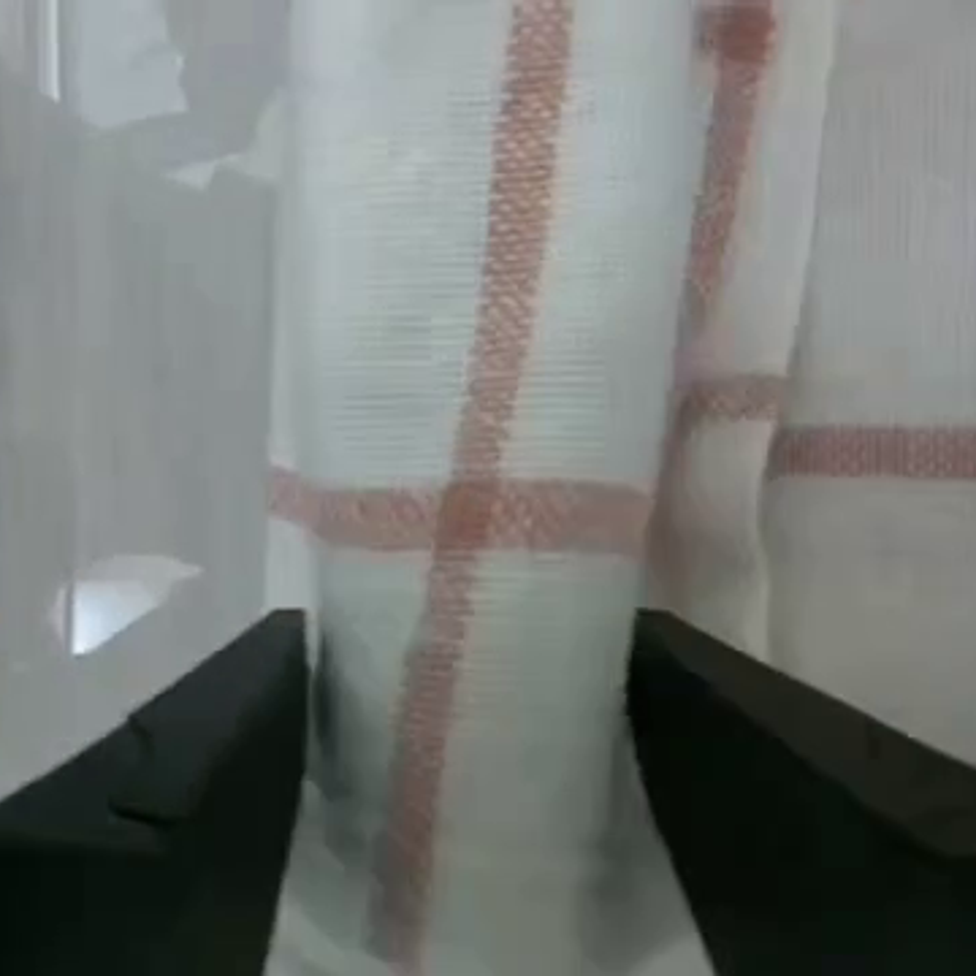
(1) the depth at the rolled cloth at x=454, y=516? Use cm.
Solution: 9.6
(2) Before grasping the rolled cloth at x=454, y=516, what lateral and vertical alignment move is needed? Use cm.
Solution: 0.3 left and 1.9 up
